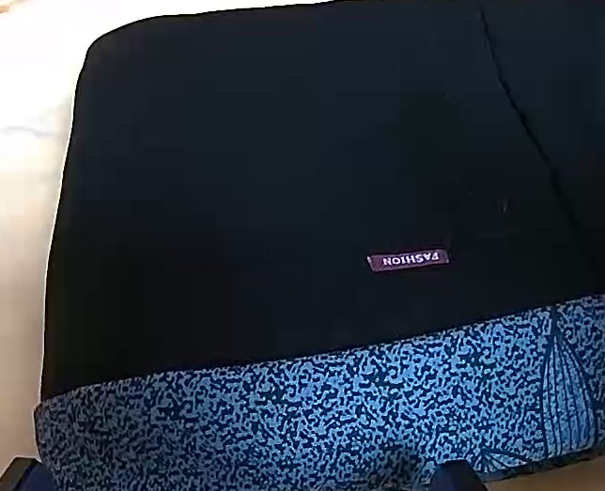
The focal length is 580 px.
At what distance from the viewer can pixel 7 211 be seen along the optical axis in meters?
0.214

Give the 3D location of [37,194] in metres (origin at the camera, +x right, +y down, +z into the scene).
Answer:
(-0.108, -0.023, 0.220)

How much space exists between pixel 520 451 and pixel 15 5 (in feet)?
1.043

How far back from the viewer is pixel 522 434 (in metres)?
0.128

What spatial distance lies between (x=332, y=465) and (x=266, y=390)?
23 mm

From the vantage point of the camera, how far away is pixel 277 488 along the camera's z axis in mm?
123

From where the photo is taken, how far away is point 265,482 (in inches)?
4.85

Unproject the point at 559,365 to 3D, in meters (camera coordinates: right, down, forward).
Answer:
(0.064, 0.028, 0.131)

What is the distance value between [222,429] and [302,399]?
0.019 meters

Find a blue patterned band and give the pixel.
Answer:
(375, 421)

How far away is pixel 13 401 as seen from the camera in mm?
173

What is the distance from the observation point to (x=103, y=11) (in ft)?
0.903

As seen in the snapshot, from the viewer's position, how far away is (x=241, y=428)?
125 mm

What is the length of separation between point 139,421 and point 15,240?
120 millimetres

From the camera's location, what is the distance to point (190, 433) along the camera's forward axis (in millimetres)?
124

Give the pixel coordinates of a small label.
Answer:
(411, 259)

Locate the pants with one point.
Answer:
(330, 194)
